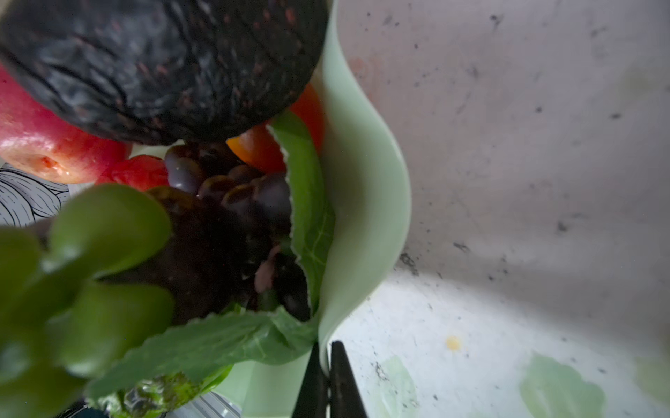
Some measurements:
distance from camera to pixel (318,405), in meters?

It's 0.063 meters away.

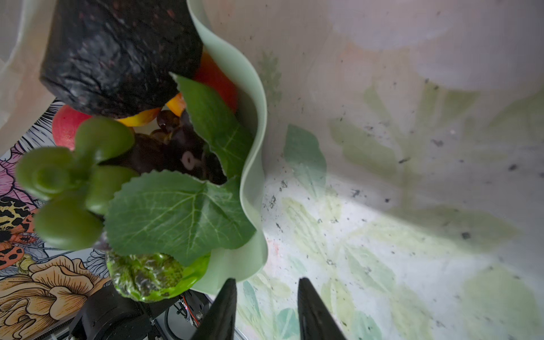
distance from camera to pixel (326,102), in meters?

It's 0.118 meters away.

